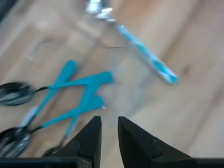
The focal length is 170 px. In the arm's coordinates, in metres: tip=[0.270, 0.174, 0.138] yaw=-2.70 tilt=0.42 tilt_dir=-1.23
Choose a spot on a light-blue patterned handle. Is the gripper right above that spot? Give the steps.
Light-blue patterned handle: at (147, 53)
Going straight down, the gripper lands at: (97, 112)
Gap right in the picture ≈ 0.075 m
Gap up in the picture ≈ 0.088 m
Picture right, in the arm's axes = (cos(yaw), sin(yaw)) = (cos(-2.70), sin(-2.70)) = (-0.904, -0.427)
Picture up, in the arm's axes = (-sin(yaw), cos(yaw)) = (0.427, -0.904)
Move = gap right × picture right + gap up × picture up = 0.075 × (-0.904, -0.427) + 0.088 × (0.427, -0.904) = (-0.030, -0.112) m
Goal = tip + move = (0.270, 0.174) + (-0.030, -0.112) = (0.240, 0.062) m
Length of the move = √((-0.030)² + (-0.112)²) = 0.116 m
Lined up (within 0.02 m)? 0.116 ≥ 0.02, so no
